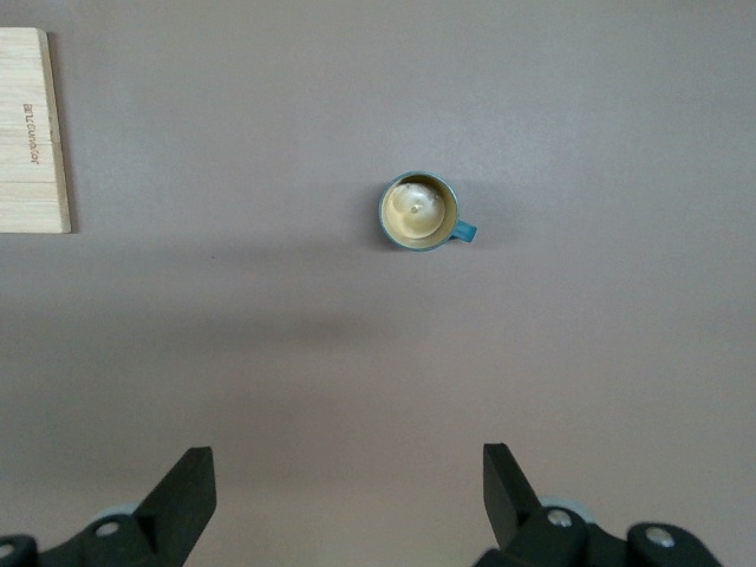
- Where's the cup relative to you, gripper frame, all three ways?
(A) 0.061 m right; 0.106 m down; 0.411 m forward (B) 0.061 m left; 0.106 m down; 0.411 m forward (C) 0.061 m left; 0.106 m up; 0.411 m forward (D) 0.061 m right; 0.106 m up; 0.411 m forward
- D
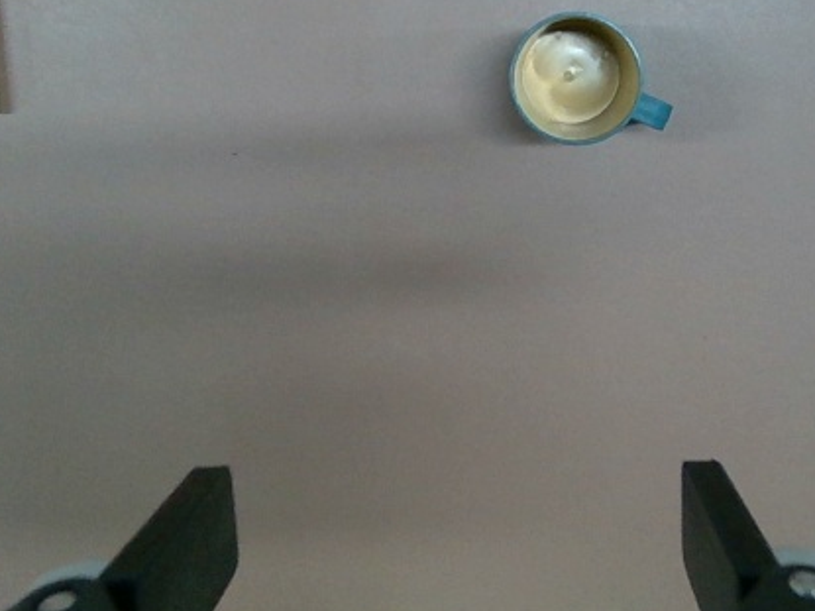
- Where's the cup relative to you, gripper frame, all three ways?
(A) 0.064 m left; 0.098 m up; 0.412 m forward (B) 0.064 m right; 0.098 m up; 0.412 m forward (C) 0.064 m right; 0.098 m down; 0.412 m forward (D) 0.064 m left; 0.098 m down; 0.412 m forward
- B
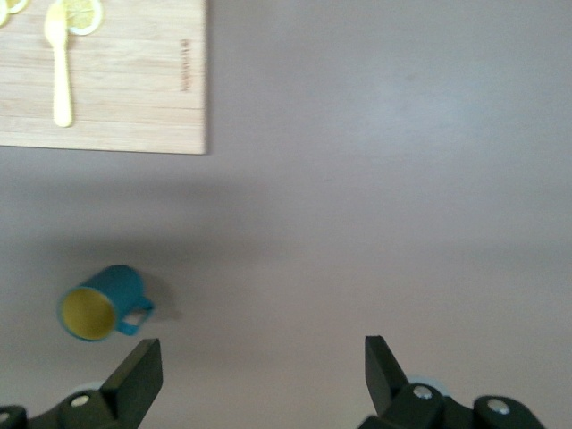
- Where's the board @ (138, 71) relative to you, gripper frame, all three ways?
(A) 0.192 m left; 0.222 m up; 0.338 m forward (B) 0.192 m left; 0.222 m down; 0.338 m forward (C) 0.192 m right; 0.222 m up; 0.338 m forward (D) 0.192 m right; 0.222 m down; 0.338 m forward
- A
